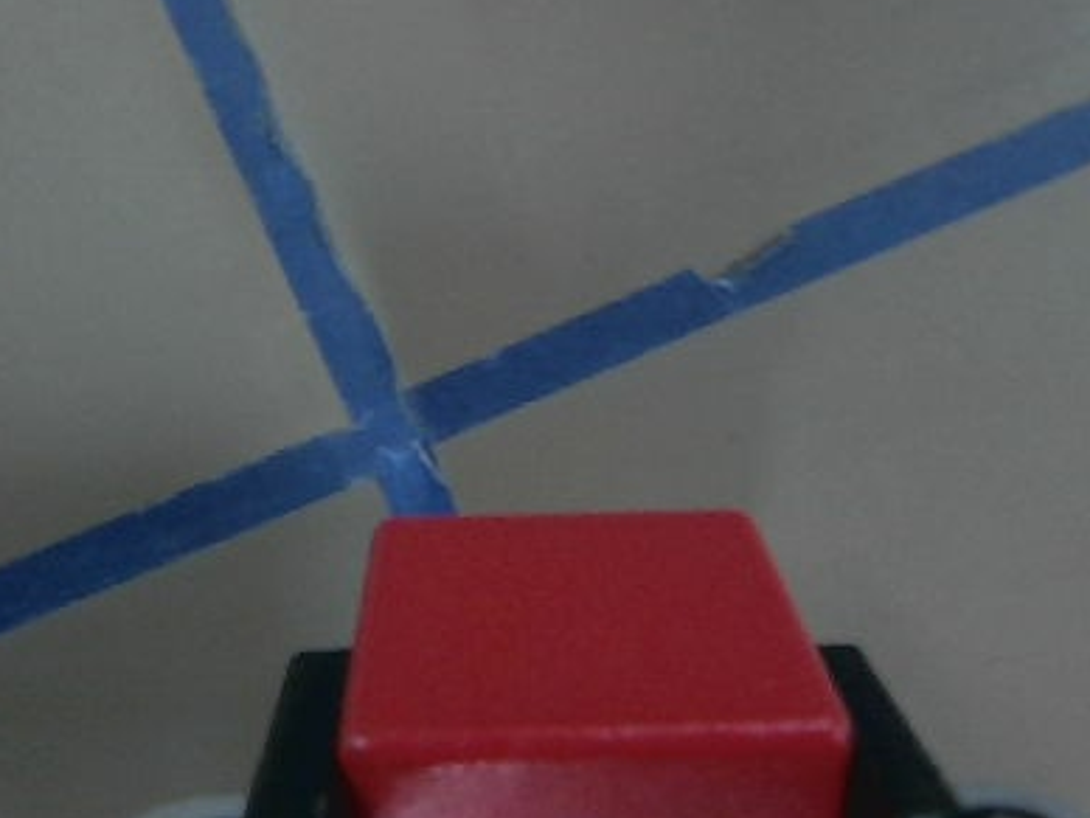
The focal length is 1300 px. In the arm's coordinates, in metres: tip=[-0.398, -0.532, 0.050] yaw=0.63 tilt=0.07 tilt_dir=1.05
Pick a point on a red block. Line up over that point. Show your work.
Red block: pixel (588, 698)
Going straight down, the gripper lands at: (572, 719)
Error right in the image ≈ -0.002 m
Error up in the image ≈ 0.014 m
Image right, in the arm's axes = (cos(yaw), sin(yaw)) = (cos(0.63), sin(0.63)) = (0.808, 0.589)
Image up, in the arm's axes = (-sin(yaw), cos(yaw)) = (-0.589, 0.808)
Move = error right · image right + error up · image up = -0.002 · (0.808, 0.589) + 0.014 · (-0.589, 0.808) = (-0.010, 0.010) m
Target = tip + move = (-0.398, -0.532) + (-0.010, 0.010) = (-0.408, -0.522) m
Distance to move = √((-0.010)² + 0.010²) = 0.014 m
Lined up before moving (within 0.02 m)? 0.014 < 0.02, so yes
